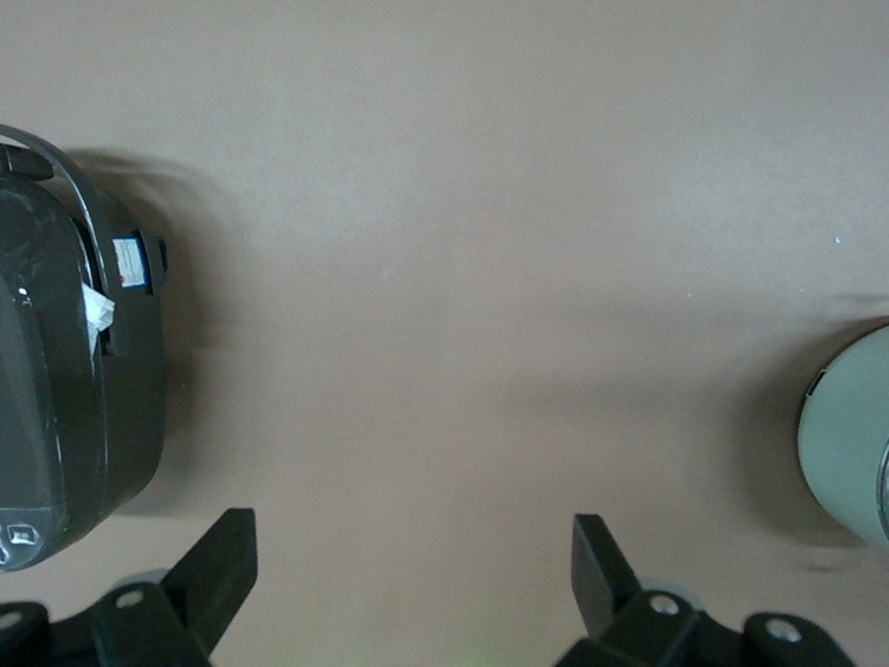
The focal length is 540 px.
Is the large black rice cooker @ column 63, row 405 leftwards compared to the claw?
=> Yes
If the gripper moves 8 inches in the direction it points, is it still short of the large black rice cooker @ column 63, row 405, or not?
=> Yes
